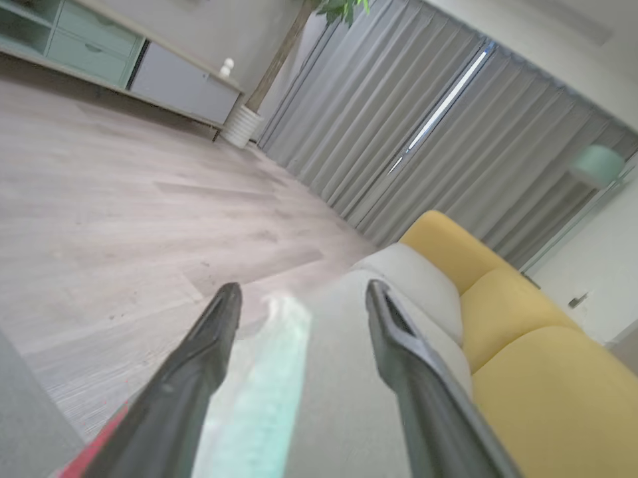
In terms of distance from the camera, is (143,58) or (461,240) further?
(461,240)

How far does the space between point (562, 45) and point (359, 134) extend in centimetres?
173.7

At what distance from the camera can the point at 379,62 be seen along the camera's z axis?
3.329m

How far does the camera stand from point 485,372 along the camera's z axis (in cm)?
114.9

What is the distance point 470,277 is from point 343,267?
884 millimetres

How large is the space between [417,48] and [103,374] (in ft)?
11.621

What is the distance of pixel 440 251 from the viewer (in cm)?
241.2

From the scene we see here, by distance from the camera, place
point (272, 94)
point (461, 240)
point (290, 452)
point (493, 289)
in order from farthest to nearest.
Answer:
point (272, 94)
point (461, 240)
point (493, 289)
point (290, 452)

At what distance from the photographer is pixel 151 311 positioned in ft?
2.977

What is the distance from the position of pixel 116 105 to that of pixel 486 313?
248.4 cm

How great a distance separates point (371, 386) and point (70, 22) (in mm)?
2020

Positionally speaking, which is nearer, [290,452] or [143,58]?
[290,452]

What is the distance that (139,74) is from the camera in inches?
75.01

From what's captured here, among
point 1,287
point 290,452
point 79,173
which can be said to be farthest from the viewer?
point 79,173

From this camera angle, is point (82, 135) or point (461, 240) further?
point (461, 240)

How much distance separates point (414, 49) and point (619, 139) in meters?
1.850

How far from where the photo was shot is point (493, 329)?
135.5cm

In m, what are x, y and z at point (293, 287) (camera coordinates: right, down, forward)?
(-0.124, 0.233, 1.563)

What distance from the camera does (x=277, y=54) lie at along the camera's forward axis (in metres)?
2.969

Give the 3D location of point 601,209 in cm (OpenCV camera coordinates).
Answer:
(201.5, -20.9, 243.3)

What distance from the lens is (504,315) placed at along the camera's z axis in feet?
4.559

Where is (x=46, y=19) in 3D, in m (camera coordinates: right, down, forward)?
(-1.248, -1.015, 1.451)

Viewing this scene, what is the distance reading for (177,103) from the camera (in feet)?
7.342
